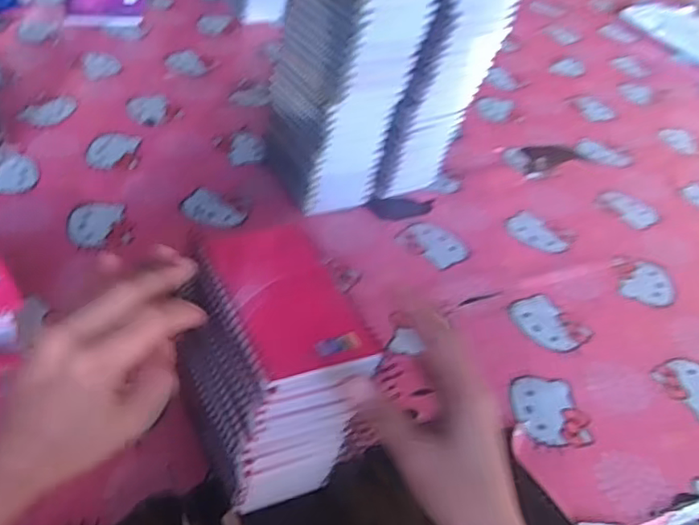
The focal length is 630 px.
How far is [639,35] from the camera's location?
1544mm

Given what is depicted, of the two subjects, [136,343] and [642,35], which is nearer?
[136,343]

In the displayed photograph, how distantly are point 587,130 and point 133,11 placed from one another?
83.9 centimetres

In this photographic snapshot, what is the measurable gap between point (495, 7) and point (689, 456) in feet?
1.62

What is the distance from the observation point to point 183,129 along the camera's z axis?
0.90 m

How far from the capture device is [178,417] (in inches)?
21.22

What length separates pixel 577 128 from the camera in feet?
3.86

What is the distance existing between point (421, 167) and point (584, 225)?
23.3 cm

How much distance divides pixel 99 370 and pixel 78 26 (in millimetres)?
970

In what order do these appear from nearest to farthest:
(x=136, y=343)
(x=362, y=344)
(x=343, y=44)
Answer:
(x=136, y=343) → (x=362, y=344) → (x=343, y=44)

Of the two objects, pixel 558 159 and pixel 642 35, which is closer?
pixel 558 159

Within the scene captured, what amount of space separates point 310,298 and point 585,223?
23.83 inches

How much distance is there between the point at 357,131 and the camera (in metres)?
0.75

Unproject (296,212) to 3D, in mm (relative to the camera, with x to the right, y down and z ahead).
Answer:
(-73, -62, 799)

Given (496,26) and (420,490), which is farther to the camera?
(496,26)

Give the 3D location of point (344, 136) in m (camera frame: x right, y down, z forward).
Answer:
(-0.012, -0.145, 0.746)

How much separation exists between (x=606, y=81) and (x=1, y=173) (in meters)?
1.11

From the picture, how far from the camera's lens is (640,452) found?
656 mm

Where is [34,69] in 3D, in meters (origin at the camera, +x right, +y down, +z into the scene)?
(-0.509, -0.312, 0.946)

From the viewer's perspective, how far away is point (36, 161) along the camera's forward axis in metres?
0.76

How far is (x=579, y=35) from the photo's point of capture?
1474 mm

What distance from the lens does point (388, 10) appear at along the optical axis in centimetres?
64.7

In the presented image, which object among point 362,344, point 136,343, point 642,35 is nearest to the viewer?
point 136,343
